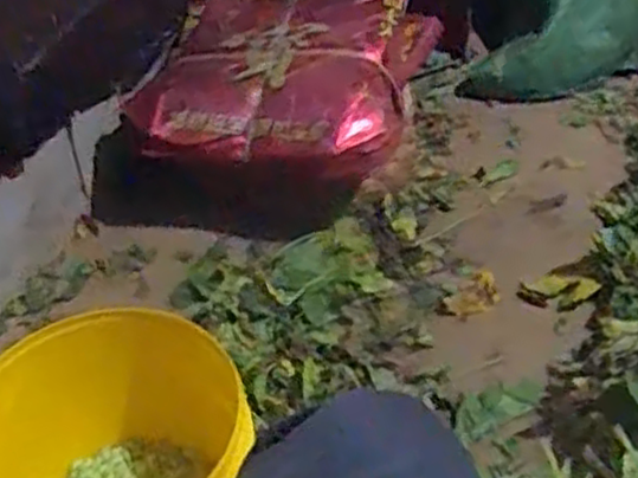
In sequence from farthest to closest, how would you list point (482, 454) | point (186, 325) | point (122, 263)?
point (122, 263) > point (482, 454) > point (186, 325)

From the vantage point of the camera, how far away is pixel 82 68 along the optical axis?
4.017 feet

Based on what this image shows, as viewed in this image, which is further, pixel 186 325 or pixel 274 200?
pixel 274 200

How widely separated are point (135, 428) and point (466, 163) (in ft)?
2.28

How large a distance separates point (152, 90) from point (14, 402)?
0.55 m

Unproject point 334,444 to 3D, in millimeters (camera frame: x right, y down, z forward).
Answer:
(8, 108, 460)

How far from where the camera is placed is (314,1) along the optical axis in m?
1.32

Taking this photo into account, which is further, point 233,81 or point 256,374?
point 233,81

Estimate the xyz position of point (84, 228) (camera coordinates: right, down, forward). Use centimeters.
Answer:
(-34.6, -1.5, 126.5)

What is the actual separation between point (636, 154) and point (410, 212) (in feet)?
1.34

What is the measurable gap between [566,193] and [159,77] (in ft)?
2.11

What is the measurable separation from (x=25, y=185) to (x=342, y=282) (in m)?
0.46

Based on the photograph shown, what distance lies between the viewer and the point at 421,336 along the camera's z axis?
45.25 inches

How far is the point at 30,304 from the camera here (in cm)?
125.3

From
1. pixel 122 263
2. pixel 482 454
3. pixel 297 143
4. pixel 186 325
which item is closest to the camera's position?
pixel 186 325

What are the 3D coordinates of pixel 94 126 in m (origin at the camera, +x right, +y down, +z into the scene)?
(-0.342, -0.172, 1.299)

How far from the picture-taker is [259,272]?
121.1 cm

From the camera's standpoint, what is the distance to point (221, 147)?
1197 mm

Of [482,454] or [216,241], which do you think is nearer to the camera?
[482,454]

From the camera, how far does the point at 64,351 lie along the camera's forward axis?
2.861 ft

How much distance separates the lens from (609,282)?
1.17 meters

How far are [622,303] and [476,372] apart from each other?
0.20m

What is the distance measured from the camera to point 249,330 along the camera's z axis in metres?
1.14
